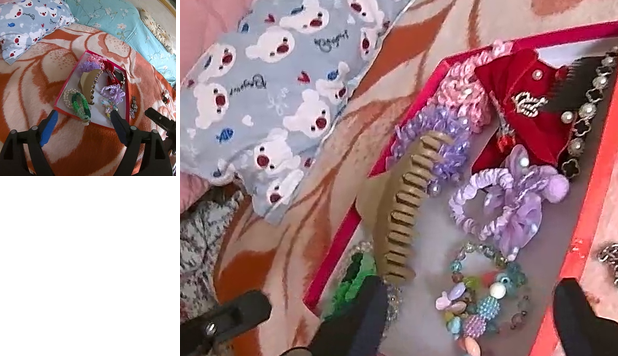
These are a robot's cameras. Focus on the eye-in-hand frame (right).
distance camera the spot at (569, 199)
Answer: 20.8 centimetres
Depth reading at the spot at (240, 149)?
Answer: 53.0 centimetres
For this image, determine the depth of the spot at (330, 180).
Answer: 47.9 centimetres
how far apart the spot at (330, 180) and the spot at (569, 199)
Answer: 33.1 centimetres
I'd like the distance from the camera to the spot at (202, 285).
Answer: 73.6 centimetres
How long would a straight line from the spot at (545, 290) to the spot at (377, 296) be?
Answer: 12.1 centimetres
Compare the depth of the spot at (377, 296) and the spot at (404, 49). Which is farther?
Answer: the spot at (404, 49)
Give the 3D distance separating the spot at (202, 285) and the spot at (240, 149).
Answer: 39.9 centimetres
